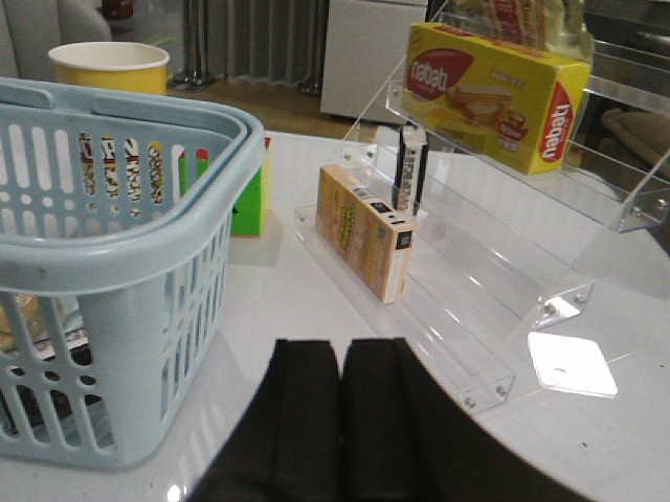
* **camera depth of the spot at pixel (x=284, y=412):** 3 inches.
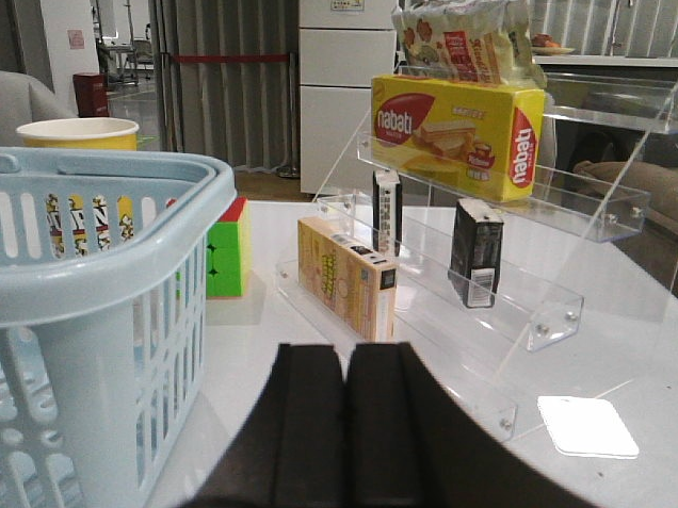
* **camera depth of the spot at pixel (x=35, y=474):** 11 inches.
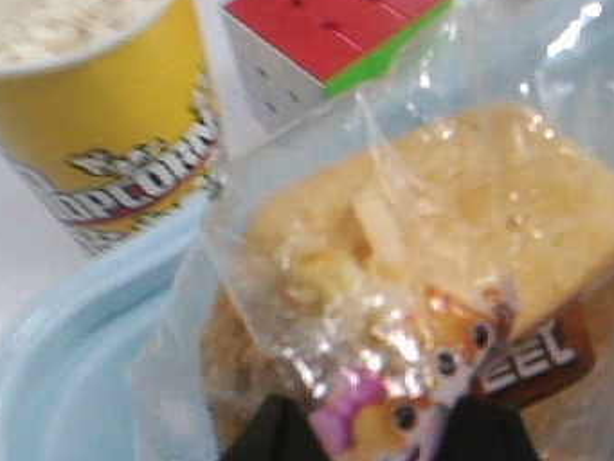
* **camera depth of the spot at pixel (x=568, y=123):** 7 inches.
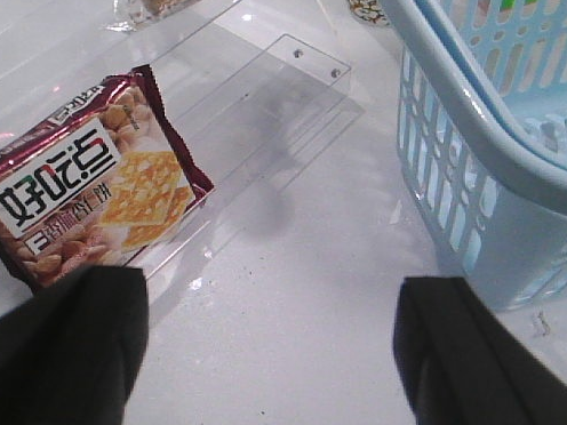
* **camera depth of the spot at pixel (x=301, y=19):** 23 inches.
